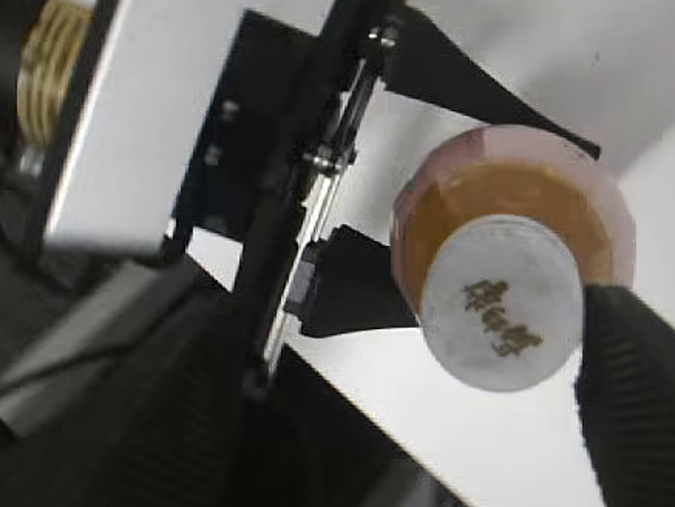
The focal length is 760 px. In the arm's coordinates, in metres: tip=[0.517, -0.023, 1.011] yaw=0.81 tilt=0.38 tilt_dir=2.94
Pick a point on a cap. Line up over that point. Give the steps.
Cap: at (504, 303)
Where the gripper would land: (424, 324)
Gap right in the image: about 0.014 m
Gap up in the image: about 0.004 m
Image right, in the arm's axes = (cos(yaw), sin(yaw)) = (cos(0.81), sin(0.81)) = (0.689, 0.724)
Image up, in the arm's axes = (-sin(yaw), cos(yaw)) = (-0.724, 0.689)
Move = gap right * image right + gap up * image up = 0.014 * (0.689, 0.724) + 0.004 * (-0.724, 0.689) = (0.007, 0.013) m
Target = tip + move = (0.517, -0.023) + (0.007, 0.013) = (0.524, -0.010) m
Length of the move = sqrt(0.007^2 + 0.013^2) = 0.015 m
Lined up before moving (within 0.02 m)? 0.015 < 0.02, so yes
